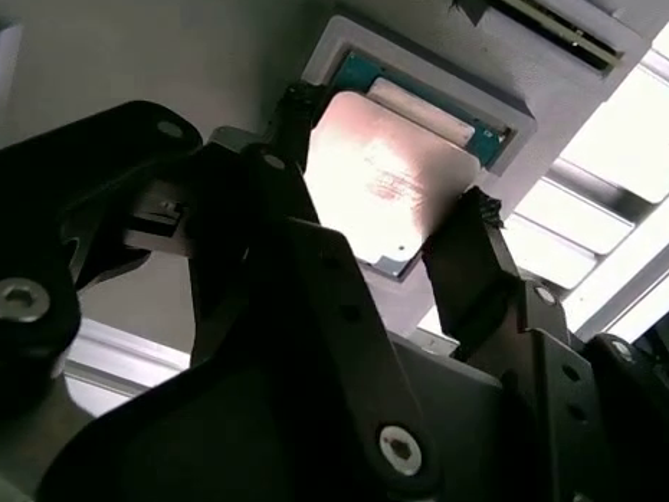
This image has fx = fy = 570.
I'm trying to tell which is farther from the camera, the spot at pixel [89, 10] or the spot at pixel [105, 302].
the spot at pixel [105, 302]

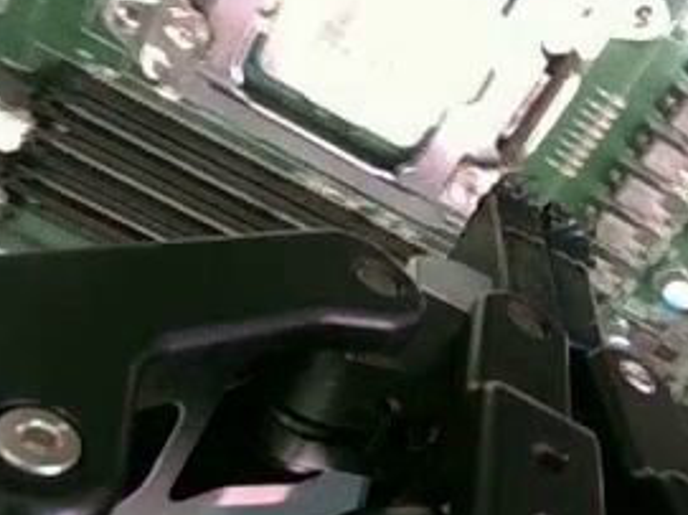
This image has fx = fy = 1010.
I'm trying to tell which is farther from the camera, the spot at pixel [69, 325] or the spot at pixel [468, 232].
the spot at pixel [468, 232]

